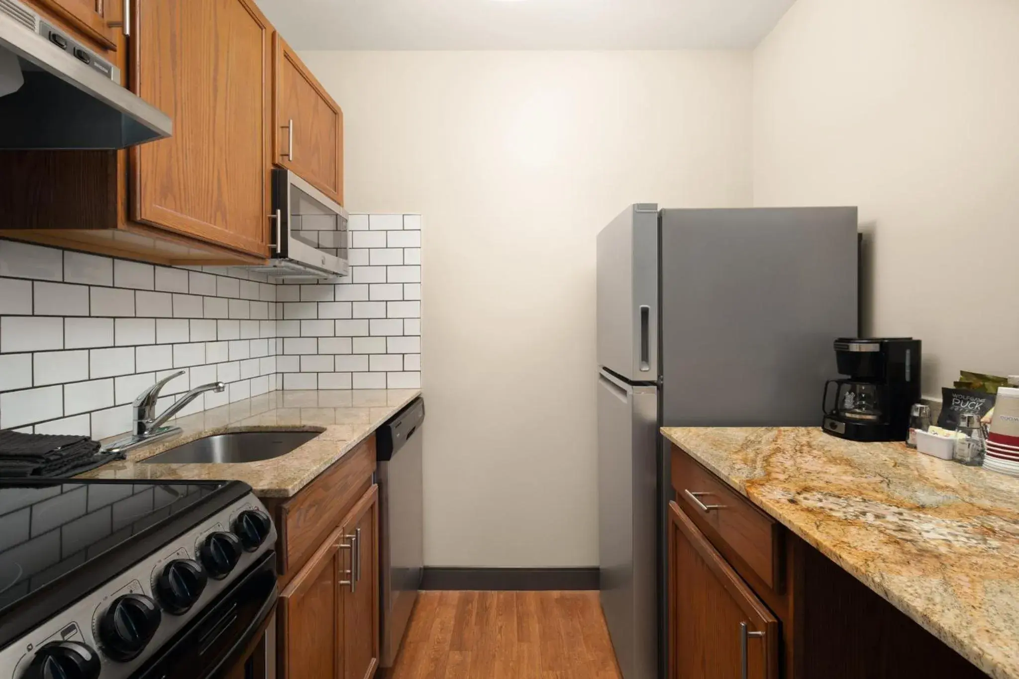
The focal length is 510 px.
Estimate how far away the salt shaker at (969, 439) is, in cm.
115.9
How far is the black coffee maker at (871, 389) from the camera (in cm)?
140.2
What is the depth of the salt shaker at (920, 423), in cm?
130.9
